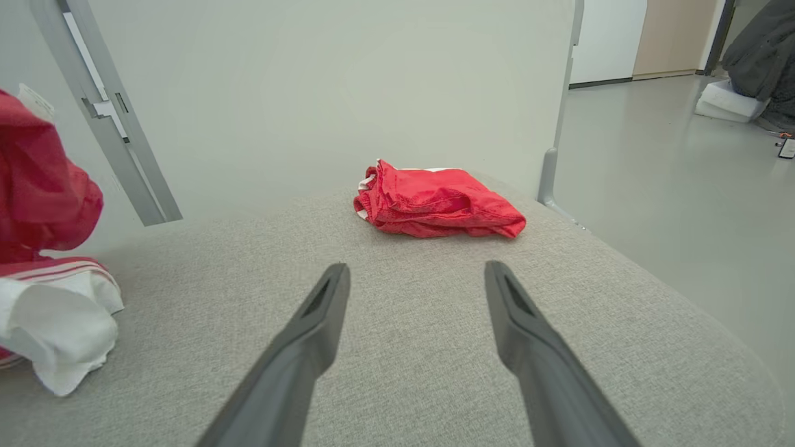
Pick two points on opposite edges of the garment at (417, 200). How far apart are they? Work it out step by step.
Actual size ≈ 17.9 cm
Opposite edges: (358, 193), (520, 213)
Size in pixels = √((520 - 358)² + (213 - 193)²) = 163 px
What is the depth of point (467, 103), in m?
0.808
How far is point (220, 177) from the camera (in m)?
0.704
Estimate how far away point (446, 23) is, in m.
0.705
